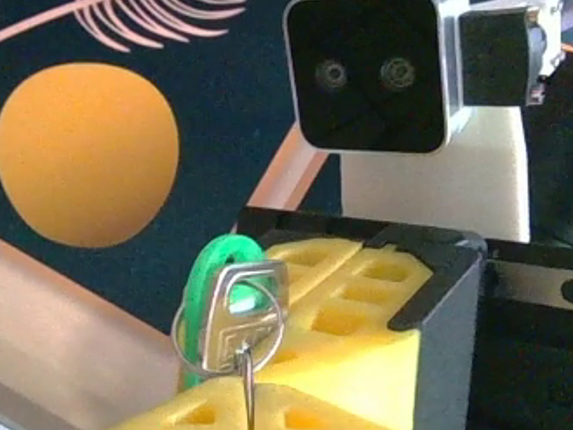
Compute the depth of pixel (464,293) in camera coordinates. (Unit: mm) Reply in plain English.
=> Pixel (464,293) is at a depth of 141 mm.
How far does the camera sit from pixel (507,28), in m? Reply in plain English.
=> Along the camera's viewing axis, pixel (507,28) is 0.162 m out.
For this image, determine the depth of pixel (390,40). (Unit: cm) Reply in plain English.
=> In camera coordinates, pixel (390,40) has a depth of 16.5 cm.
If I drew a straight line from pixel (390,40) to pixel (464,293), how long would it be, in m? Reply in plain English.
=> Pixel (390,40) and pixel (464,293) sit about 0.063 m from each other.
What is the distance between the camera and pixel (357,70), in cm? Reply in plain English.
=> Looking through the camera, pixel (357,70) is about 17.3 cm away.
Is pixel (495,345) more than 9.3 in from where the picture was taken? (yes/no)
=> no
